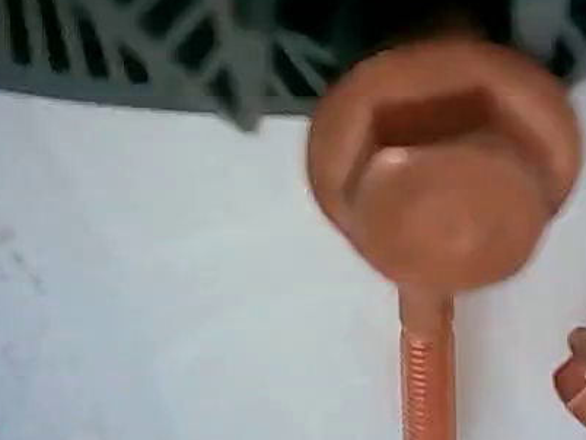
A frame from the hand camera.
If you measured straight from point x=108, y=295 to point x=245, y=293 with a ruler, what would you get?
4.6 cm
Please tell me the depth of point x=245, y=293 as seen from the camera.
23.0 cm
Find the distance between point x=86, y=408 and point x=184, y=219.
7.0 cm
For this image, determine the depth of point x=86, y=408.
20.7 cm
how far is point x=21, y=303 from point x=129, y=431 in real life
5.4 cm
Is the gap between the camera and point x=21, y=303 smaller than 45 cm?
Yes
